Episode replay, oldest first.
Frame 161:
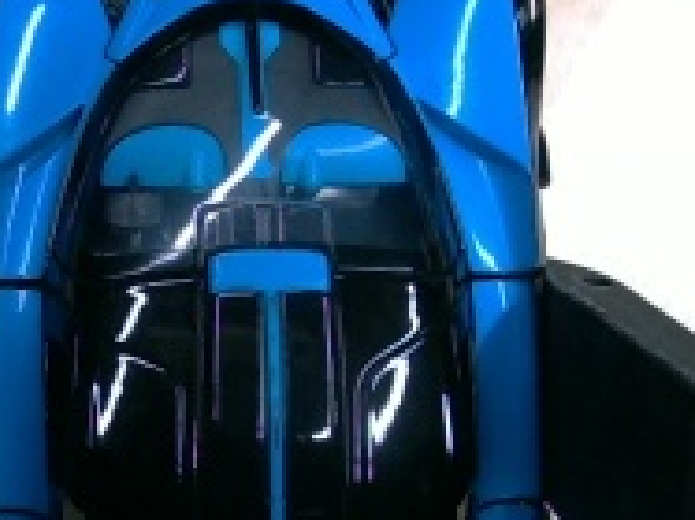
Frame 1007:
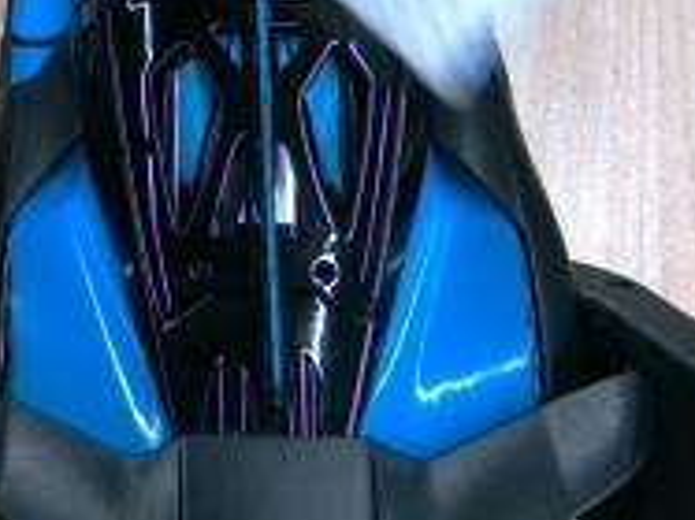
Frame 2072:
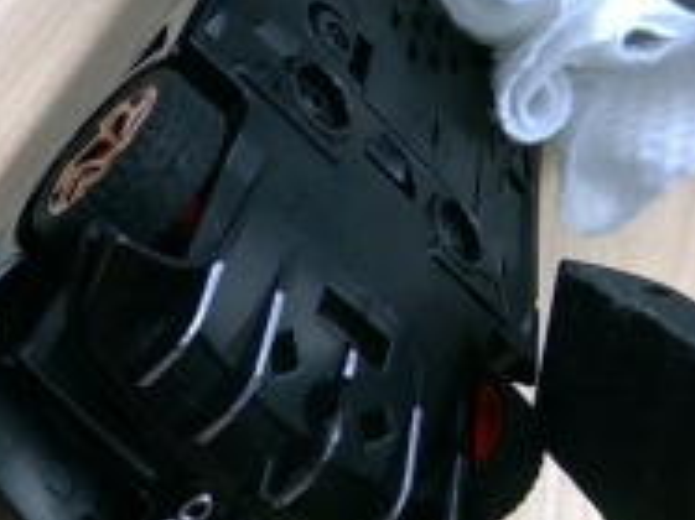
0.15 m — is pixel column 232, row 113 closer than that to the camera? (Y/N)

Y

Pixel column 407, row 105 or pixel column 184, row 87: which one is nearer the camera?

pixel column 184, row 87

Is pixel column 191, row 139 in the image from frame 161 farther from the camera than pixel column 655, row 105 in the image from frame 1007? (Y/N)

N

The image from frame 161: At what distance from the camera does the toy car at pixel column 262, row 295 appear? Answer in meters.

0.074 m

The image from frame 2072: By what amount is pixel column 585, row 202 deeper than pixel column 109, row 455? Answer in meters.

0.065 m

